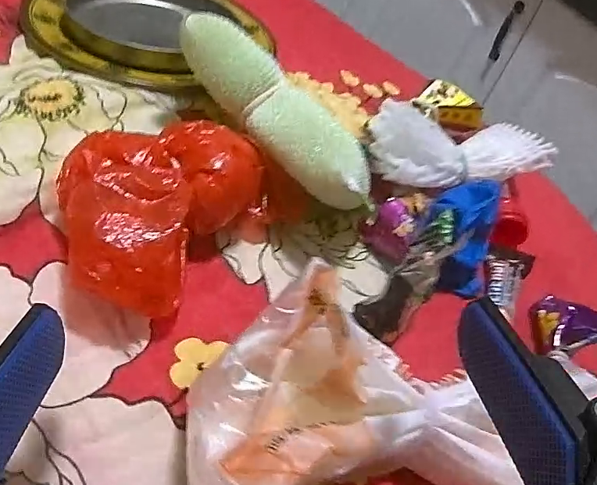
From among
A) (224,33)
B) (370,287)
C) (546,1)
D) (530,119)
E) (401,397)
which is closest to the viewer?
(401,397)

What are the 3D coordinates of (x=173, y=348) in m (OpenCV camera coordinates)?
(-0.046, 0.041, 0.175)

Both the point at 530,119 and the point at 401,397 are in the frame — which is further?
the point at 530,119

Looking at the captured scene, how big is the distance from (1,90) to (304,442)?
0.225 metres

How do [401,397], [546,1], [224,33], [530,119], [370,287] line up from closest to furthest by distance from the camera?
[401,397] → [224,33] → [370,287] → [546,1] → [530,119]

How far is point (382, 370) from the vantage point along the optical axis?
0.466 feet

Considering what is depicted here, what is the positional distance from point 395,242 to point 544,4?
72.2 cm

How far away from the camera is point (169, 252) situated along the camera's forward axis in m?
0.156

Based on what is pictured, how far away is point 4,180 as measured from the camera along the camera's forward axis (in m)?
0.178

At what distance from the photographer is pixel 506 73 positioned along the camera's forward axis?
799mm

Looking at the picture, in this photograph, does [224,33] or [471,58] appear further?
[471,58]

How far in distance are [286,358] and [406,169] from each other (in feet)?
0.530

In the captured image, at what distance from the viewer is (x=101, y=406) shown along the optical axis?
0.149 m

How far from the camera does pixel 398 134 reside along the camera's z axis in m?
0.252

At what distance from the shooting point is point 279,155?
0.211 meters

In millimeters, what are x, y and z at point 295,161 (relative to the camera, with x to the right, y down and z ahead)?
(-1, -35, 207)

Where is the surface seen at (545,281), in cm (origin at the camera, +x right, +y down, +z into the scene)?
(17.1, 3.1, 30.2)

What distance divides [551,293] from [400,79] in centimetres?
23.5

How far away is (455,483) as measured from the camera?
0.159 metres

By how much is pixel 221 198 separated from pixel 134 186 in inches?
1.53

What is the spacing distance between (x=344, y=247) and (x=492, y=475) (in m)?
0.138

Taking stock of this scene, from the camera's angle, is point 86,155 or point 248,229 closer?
point 86,155

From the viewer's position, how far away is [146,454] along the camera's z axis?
144 millimetres
